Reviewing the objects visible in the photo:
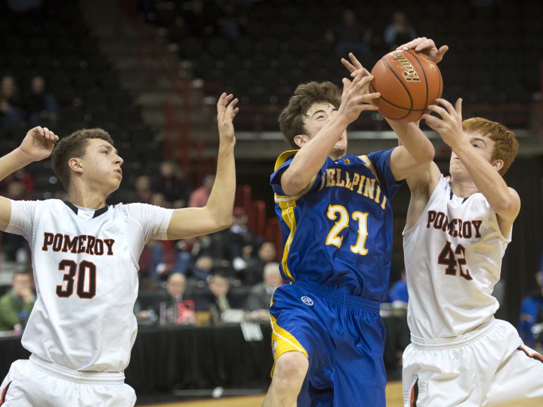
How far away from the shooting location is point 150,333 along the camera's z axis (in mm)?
10099

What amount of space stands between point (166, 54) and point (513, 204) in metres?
14.8

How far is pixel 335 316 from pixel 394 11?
1600 cm

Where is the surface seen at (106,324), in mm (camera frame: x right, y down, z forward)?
(-705, 517, 3777)

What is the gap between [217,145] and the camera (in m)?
17.0

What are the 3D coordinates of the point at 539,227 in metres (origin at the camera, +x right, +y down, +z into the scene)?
(5.32, 0.47, 17.83)

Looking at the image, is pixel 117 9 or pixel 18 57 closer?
pixel 18 57

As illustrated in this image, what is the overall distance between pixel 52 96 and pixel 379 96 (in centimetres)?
1190

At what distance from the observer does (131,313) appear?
3.90 metres

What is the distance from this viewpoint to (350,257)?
4.17m

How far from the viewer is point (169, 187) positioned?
1366 centimetres

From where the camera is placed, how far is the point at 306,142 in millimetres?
4489

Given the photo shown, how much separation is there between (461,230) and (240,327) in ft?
21.7

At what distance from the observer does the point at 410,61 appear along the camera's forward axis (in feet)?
13.4

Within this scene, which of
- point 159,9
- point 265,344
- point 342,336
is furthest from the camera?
point 159,9

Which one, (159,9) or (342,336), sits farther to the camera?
(159,9)

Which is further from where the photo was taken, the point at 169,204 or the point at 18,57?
the point at 18,57

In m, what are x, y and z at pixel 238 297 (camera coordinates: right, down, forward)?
(-0.44, 1.26, 11.84)

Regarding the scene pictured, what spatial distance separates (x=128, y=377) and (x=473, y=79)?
1037 centimetres

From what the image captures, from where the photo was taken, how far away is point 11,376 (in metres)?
3.76

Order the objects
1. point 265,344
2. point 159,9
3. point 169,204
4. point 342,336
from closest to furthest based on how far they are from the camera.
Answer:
point 342,336 → point 265,344 → point 169,204 → point 159,9

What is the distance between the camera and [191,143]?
16238 mm

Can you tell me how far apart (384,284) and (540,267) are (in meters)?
14.3
